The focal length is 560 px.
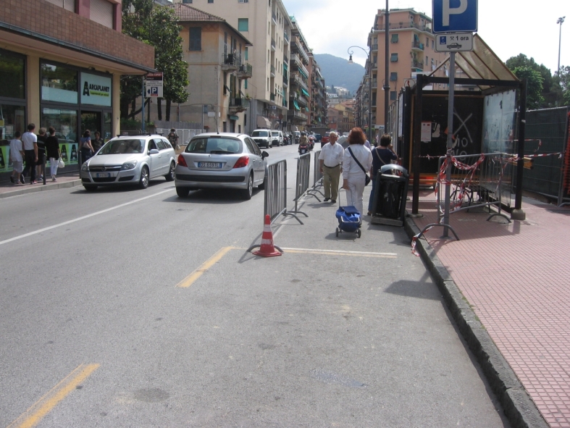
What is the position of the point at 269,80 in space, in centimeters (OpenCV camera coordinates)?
(-197, -1656, 6938)

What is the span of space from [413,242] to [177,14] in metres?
47.5

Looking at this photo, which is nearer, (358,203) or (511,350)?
(511,350)

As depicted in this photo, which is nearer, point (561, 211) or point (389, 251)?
point (389, 251)

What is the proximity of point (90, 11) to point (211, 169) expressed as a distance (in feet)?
44.6

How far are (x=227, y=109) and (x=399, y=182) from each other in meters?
46.5

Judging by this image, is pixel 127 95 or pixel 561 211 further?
pixel 127 95

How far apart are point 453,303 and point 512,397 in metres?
2.11

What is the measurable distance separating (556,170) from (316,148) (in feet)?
145

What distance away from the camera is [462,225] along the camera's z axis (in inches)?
404

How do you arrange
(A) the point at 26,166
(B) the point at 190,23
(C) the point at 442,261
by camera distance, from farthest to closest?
(B) the point at 190,23 → (A) the point at 26,166 → (C) the point at 442,261

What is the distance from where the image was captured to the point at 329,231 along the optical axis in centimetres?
1040

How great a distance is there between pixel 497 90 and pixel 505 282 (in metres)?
7.40

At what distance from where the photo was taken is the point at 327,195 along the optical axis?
1464 centimetres

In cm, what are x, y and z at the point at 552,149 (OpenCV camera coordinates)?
(671, -162, 1409)

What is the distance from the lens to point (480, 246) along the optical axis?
8406mm

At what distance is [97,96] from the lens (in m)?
24.0

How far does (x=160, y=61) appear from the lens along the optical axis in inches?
1484

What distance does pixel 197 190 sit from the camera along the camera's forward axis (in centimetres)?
1559

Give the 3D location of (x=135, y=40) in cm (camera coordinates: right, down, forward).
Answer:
(-652, -756, 2442)

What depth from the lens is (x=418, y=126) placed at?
10.2 metres

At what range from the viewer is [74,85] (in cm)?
2220

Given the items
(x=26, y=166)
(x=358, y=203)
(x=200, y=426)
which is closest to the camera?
(x=200, y=426)
